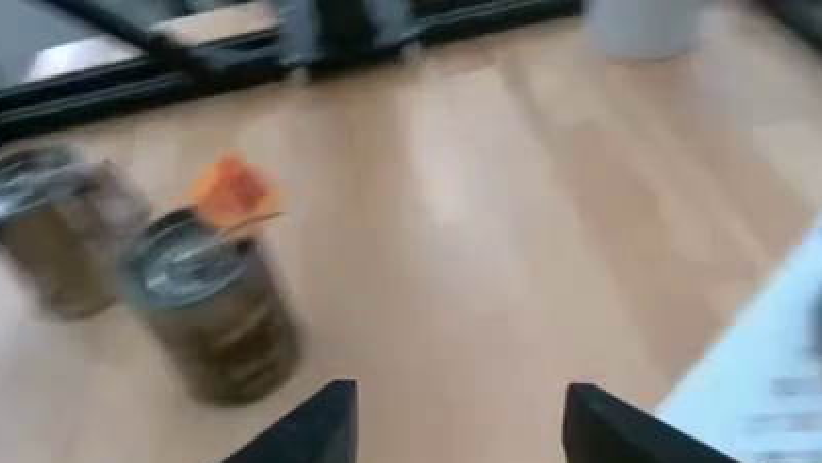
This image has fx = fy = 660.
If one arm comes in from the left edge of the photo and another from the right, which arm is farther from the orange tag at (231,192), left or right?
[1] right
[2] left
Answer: [1]
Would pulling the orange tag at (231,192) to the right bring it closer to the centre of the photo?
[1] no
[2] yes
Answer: [2]
